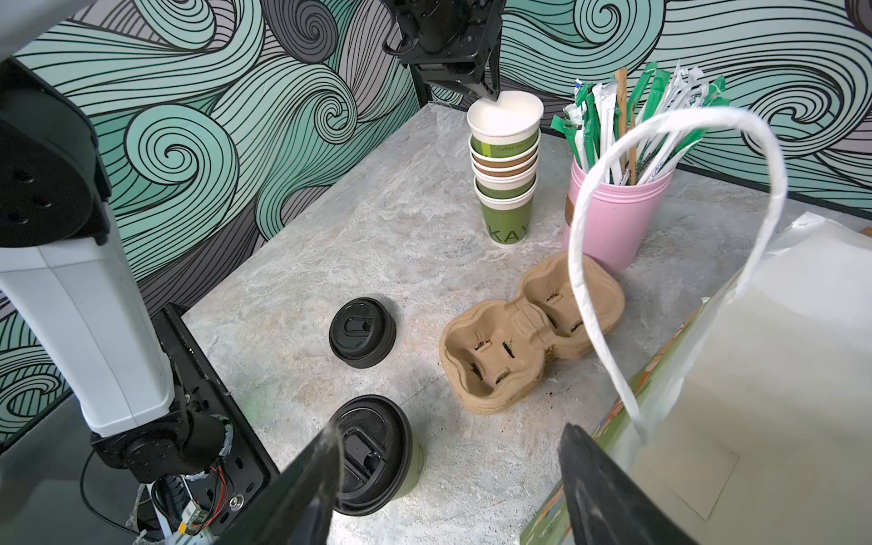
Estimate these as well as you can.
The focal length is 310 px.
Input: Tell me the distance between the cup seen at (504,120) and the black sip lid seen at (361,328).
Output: Estimated: 306 millimetres.
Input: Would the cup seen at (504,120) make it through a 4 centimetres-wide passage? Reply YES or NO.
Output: NO
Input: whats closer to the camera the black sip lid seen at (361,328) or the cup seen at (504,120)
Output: Pretty sure it's the cup.
